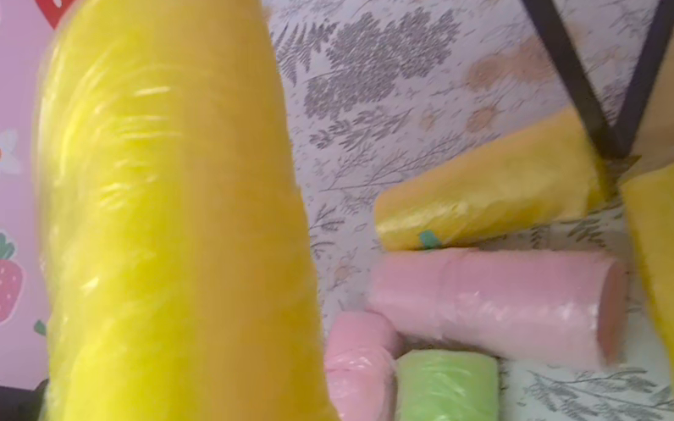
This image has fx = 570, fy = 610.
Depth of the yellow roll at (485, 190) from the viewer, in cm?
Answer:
39.4 cm.
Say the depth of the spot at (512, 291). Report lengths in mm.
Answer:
350 mm.
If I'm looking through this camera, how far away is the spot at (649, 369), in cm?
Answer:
34.3 cm.
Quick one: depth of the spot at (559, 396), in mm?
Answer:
358 mm.
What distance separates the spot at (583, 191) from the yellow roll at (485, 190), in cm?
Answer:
5.1 cm.
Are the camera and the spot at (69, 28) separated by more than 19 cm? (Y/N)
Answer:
N.
